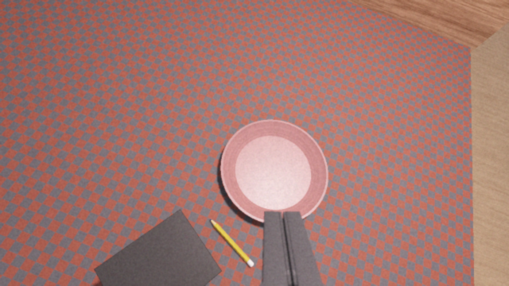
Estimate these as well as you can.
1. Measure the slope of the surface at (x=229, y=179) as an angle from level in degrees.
37°
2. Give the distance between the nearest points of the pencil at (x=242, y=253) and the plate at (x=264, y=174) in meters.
0.041 m
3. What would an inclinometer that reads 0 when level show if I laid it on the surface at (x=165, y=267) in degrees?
0°
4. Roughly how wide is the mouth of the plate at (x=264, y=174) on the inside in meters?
0.181 m
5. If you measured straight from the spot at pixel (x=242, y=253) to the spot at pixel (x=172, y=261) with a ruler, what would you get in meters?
0.129 m
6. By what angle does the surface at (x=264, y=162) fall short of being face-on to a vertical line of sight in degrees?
0°
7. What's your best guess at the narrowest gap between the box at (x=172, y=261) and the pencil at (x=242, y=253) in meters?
0.026 m
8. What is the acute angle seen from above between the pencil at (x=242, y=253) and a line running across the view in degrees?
45°
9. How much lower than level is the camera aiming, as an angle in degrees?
65°
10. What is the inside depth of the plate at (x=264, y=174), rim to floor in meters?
0.017 m
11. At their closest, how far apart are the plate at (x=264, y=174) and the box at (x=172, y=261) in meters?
0.071 m
